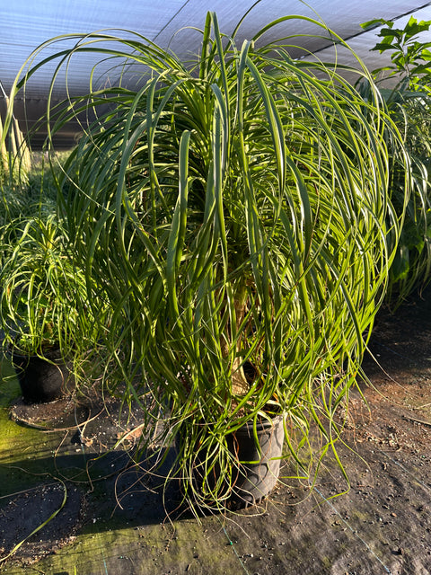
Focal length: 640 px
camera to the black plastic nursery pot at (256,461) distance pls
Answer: 1.87 metres.
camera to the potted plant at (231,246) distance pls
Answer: 1.77 metres.
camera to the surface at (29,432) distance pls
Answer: 2.56 metres.
